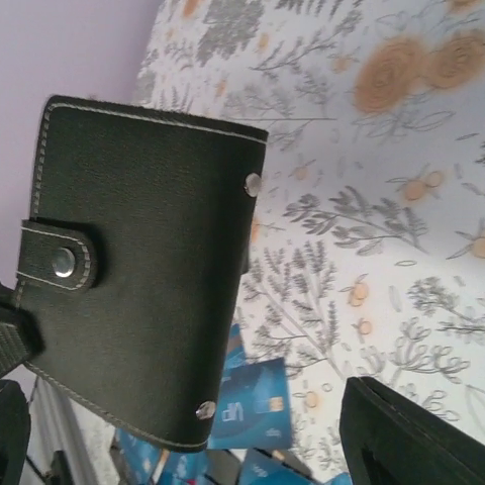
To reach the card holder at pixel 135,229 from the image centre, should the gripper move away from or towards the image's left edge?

towards

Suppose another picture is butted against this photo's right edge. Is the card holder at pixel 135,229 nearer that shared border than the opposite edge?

no

